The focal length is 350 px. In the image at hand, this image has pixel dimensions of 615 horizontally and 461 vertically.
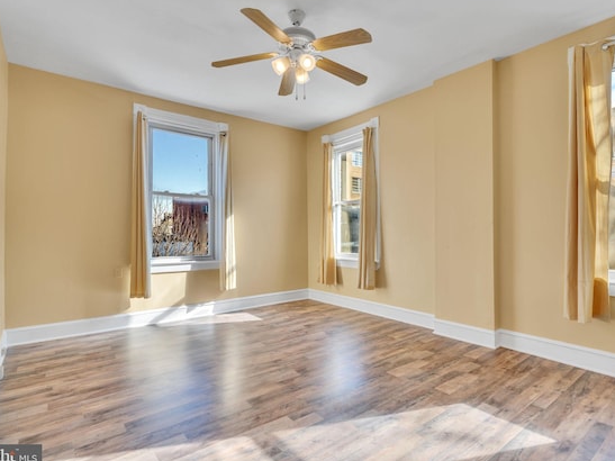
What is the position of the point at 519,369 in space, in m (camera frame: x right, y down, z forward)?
(1.69, 1.10, 2.70)

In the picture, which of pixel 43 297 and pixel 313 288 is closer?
pixel 43 297

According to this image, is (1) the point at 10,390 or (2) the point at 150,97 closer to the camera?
(1) the point at 10,390

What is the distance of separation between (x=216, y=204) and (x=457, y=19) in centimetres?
349

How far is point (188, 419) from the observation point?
6.90ft

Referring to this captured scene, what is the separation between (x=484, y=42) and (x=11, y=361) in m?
4.87

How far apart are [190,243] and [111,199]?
107 cm

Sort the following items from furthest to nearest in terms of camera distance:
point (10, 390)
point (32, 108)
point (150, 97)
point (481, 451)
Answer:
point (150, 97) > point (32, 108) > point (10, 390) > point (481, 451)

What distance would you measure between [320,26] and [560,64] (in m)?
2.03

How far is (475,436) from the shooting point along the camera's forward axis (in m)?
1.86

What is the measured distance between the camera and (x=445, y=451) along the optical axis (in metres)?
1.75

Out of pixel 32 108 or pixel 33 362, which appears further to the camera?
pixel 32 108

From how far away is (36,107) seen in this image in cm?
366

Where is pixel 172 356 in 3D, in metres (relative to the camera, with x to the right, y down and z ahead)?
(-1.19, 1.12, 3.15)

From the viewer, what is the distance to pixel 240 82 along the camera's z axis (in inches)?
152

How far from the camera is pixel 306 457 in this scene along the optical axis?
173 cm

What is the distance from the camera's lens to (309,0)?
247cm

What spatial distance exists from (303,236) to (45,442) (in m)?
4.19

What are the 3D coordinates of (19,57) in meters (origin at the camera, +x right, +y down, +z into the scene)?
(-2.71, -1.63, 3.43)

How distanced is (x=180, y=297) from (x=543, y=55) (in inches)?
183

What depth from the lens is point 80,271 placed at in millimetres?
3868

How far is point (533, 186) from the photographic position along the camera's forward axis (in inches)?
119

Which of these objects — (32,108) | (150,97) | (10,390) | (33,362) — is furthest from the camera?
(150,97)
